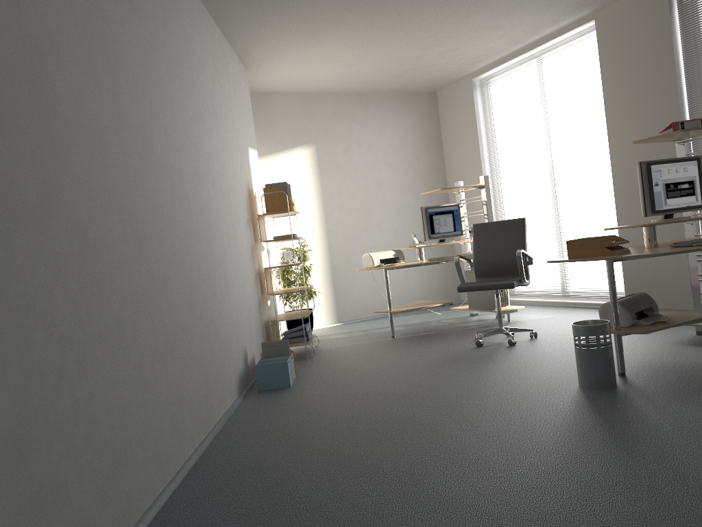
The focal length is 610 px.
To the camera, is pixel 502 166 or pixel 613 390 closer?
pixel 613 390

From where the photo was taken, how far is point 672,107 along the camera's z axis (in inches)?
214

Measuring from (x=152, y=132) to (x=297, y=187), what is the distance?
454 centimetres

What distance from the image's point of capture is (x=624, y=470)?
2337 millimetres

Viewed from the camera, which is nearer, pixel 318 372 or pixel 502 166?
pixel 318 372

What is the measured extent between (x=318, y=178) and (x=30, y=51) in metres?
5.84

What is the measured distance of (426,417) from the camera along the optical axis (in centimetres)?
334

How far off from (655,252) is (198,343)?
8.82 ft

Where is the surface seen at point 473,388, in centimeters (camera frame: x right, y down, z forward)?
(77, 79, 382)

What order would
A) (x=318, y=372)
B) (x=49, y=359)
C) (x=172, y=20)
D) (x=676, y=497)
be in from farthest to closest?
(x=318, y=372), (x=172, y=20), (x=676, y=497), (x=49, y=359)

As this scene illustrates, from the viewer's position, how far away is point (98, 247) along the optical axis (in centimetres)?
231

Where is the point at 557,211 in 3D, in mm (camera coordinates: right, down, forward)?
(2346, -587, 6900)

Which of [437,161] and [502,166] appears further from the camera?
[437,161]

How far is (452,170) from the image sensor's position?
27.9ft

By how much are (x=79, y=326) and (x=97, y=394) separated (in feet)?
0.86

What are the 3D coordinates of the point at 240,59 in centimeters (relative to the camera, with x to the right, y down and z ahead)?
(-111, -206, 615)

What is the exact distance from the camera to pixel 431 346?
5476mm

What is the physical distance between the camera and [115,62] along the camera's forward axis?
272 cm

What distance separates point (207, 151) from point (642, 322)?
3069 millimetres

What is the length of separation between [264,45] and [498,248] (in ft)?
9.61

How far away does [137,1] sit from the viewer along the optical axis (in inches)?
123

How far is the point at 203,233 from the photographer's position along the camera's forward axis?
390 centimetres

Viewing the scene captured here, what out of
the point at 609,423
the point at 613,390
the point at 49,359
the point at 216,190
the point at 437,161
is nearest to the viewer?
the point at 49,359
